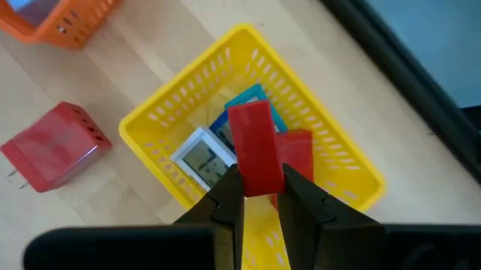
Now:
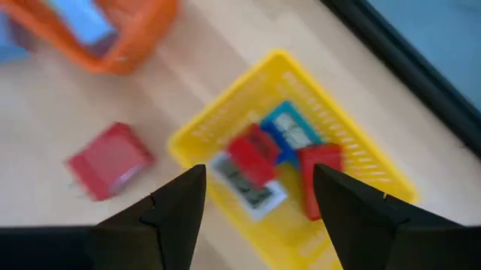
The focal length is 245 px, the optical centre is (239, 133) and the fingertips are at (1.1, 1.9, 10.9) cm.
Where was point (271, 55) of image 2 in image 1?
[236, 29]
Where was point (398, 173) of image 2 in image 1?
[367, 161]
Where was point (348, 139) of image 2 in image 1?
[318, 124]
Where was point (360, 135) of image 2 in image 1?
[330, 120]
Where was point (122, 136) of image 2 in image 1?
[70, 118]
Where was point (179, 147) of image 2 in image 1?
[132, 132]
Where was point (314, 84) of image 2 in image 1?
[281, 63]
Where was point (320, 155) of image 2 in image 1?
[291, 142]
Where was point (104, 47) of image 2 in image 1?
[43, 13]
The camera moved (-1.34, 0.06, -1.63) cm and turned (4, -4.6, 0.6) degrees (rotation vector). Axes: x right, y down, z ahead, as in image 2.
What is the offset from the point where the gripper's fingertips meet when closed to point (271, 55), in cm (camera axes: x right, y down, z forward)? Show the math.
Same point in image 1: (236, 29)
Lens distortion: small
Corrected for the turn = (236, 29) rotated by (-4, 4.6, -0.6) degrees = (255, 48)
Disparity in x = 255 - 271 = -16 px
Pixels from centre = 255 - 239 = 16 px
Depth = (focal length · move right - pixels from centre · move ahead) / disparity = (245 · (-1.34) - 16 · (-1.63)) / (-16) = (-328.3 - (-26.08)) / (-16) = -302.22 / (-16) = 18.9 cm
Right of the camera = (x - centre x) · depth / focal length = (271 - 239) · 18.9 / 245 = 2.5 cm
Down from the camera = (y - centre y) · depth / focal length = (55 - 133) · 18.9 / 245 = -6.0 cm
Offset = (right, down, depth) - fingertips = (2.5, -6.0, 18.9) - (1.1, 1.9, 10.9) = (1.4, -7.9, 8.0) cm
Between the fingers? no
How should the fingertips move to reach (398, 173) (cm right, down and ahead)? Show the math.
Same point in image 1: (367, 161)
Lens distortion: small
Corrected for the turn = (367, 161) rotated by (-4, 4.6, -0.6) degrees = (395, 179)
Disparity in y = 179 - 173 = 6 px, too small to triangulate
Depth by eye ≈ 17.7 cm
Right of the camera = (x - centre x) · depth / focal length = (398 - 239) · 17.7 / 245 = 11.5 cm
Down from the camera = (y - centre y) · depth / focal length = (173 - 133) · 17.7 / 245 = 2.9 cm
Offset = (right, down, depth) - fingertips = (11.5, 2.9, 17.7) - (1.1, 1.9, 10.9) = (10.4, 1.0, 6.8) cm
Between the fingers? no
